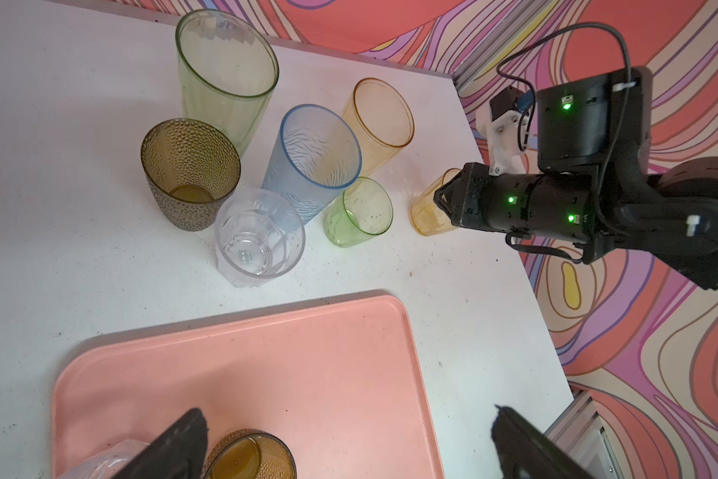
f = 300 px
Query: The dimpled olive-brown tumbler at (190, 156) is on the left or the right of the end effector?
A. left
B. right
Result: A
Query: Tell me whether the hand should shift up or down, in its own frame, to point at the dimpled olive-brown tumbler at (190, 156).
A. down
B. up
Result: B
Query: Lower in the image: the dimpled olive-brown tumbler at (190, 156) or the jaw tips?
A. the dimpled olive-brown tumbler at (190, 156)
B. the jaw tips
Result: B
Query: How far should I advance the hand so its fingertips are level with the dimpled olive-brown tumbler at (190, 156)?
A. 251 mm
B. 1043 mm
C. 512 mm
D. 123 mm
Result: A
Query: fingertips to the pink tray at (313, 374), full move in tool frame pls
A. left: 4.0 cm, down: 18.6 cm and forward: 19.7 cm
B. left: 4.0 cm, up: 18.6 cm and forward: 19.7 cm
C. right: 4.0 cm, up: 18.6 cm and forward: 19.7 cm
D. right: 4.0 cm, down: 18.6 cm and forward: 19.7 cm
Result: A
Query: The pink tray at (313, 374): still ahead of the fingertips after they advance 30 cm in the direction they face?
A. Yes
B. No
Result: B
